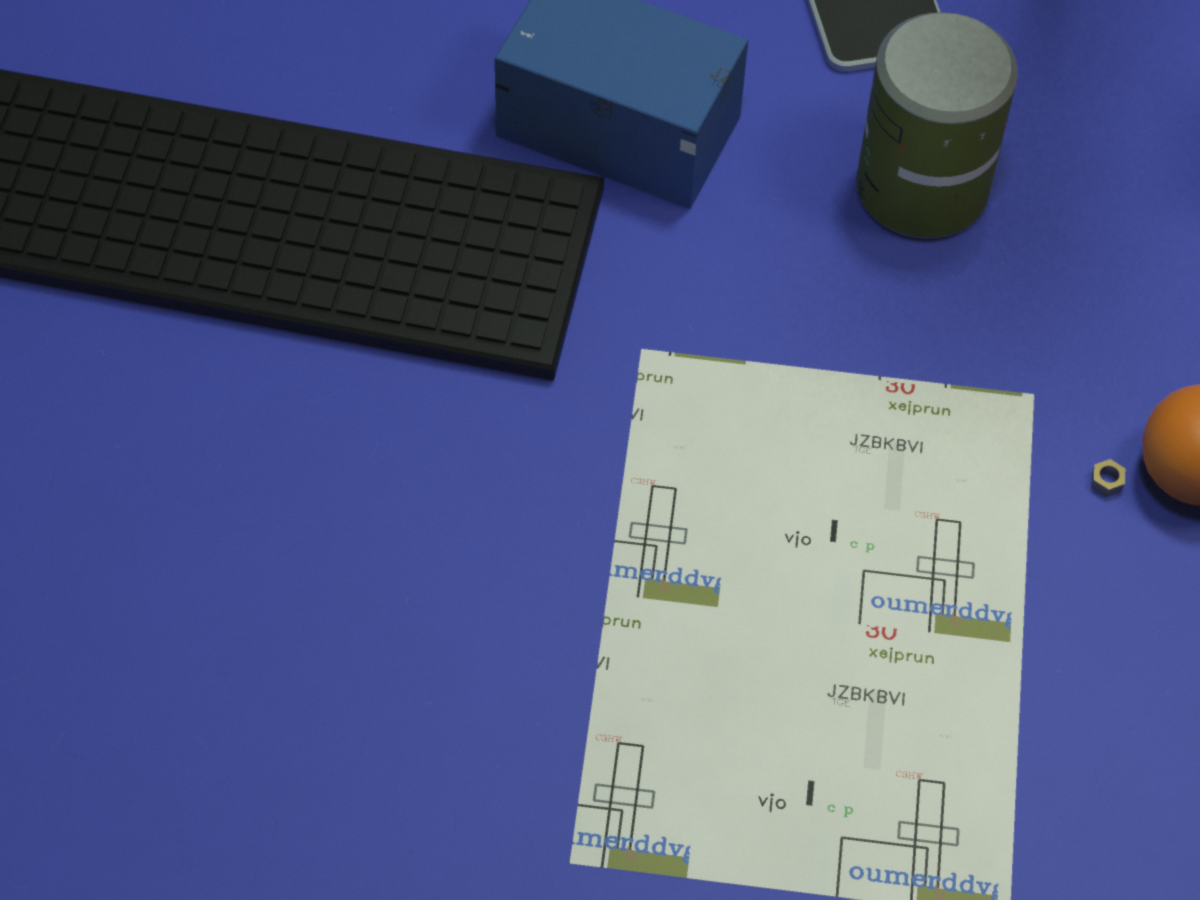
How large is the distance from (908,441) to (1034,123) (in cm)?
22.9

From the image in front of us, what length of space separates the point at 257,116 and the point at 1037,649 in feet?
1.710

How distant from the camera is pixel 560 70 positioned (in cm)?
143.7

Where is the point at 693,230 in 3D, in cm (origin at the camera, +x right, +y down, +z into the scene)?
(5.1, -12.1, 146.9)

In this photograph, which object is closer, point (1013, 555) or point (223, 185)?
point (1013, 555)

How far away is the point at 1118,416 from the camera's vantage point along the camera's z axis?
141.2cm

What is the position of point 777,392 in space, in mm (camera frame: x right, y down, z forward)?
(94, -30, 1414)

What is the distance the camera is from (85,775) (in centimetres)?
129.1

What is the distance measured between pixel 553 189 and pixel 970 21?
0.242 m

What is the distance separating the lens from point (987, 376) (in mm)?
1423

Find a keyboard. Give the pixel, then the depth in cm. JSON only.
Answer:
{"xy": [291, 224], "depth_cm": 144.4}

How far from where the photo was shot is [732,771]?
129.9 cm

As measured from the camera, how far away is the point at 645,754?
130.3 centimetres

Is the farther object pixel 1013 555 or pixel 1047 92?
pixel 1047 92

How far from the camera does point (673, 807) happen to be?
1.289 m

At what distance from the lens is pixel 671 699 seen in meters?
1.319

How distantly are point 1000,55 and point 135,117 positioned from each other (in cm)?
47.5
